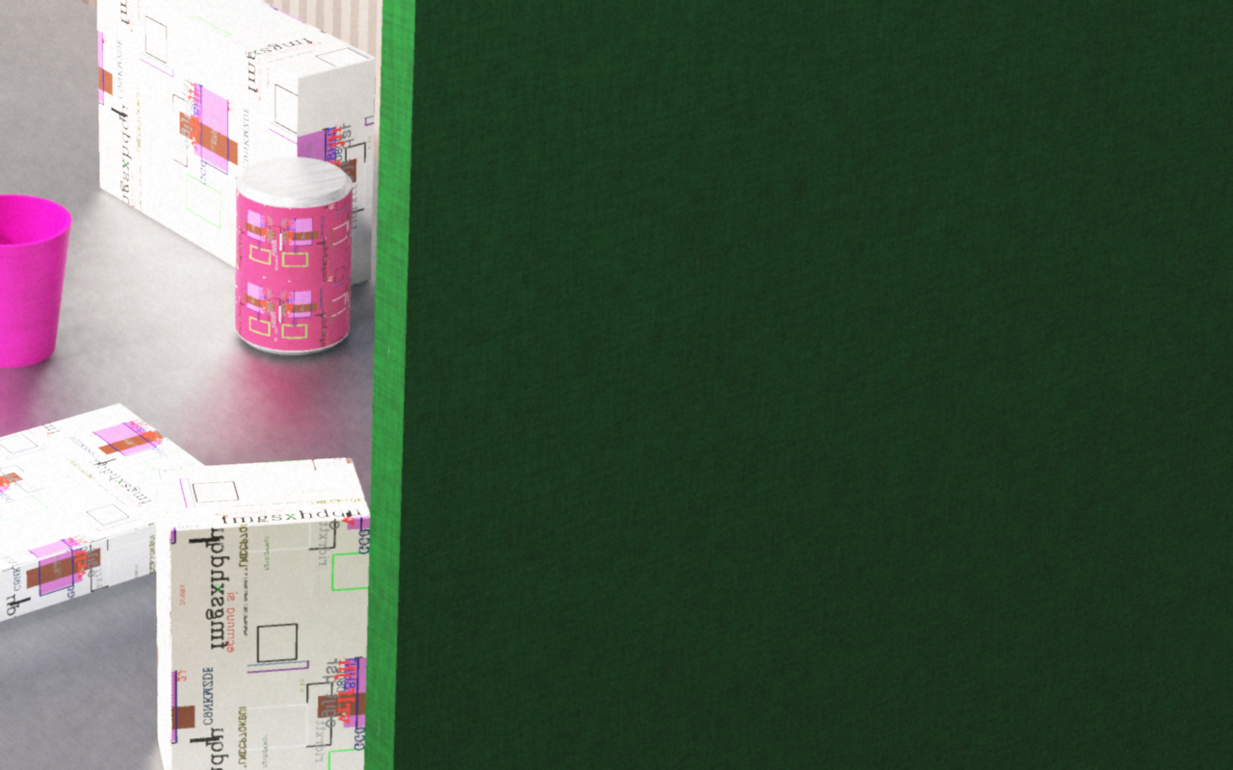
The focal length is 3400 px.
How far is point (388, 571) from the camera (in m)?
1.39
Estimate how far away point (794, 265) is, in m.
1.48
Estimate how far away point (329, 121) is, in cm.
221.0
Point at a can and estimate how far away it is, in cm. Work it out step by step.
Pixel: (293, 255)
Endpoints: (293, 157), (293, 354)
Size in the image = 354 − 157 = 197 px
Actual size ≈ 12.7 cm
Distance = focal length × actual size ÷ size in the image = 3400 × 12.7 ÷ 197 = 219.2 cm
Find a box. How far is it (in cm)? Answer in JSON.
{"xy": [262, 616], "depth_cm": 168.0}
